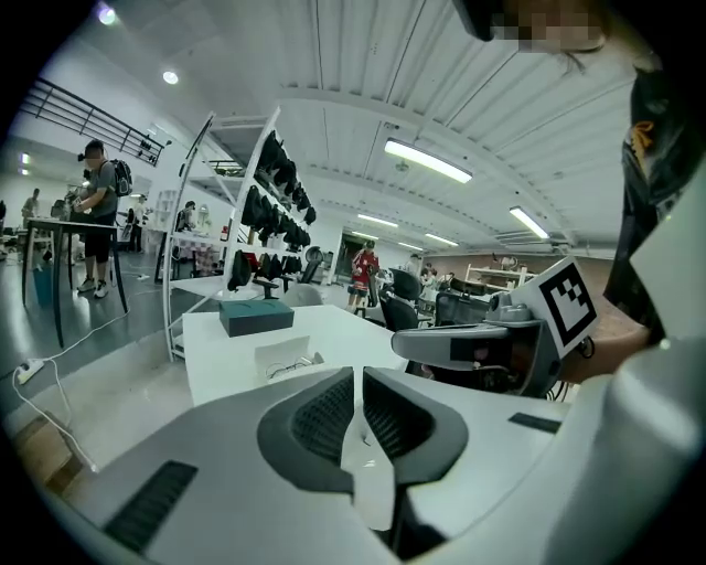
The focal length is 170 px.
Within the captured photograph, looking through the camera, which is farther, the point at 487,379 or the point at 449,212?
the point at 449,212

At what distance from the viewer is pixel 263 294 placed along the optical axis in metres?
1.41

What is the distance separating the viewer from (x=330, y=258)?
4736 millimetres

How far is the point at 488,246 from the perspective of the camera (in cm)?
419.4

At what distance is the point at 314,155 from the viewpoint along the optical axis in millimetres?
2612

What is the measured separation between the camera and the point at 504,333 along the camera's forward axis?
0.10 meters

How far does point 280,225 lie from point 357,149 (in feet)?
6.49

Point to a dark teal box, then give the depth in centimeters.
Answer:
(256, 319), 49.4 centimeters

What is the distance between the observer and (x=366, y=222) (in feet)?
15.42

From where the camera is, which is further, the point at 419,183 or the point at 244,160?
the point at 419,183

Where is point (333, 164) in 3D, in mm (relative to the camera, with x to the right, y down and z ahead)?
(-436, -2391, 2896)

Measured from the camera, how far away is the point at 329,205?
4519 mm

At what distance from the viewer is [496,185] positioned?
2004 mm

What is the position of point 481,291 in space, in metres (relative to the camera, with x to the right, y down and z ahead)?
(1.109, 0.064, 1.265)

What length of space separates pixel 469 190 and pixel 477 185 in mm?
217

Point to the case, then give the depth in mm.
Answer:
(290, 359), 436 mm

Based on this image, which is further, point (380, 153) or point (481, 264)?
point (481, 264)

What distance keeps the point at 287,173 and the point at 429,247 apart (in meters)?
4.70

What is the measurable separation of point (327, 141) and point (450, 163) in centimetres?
190.8
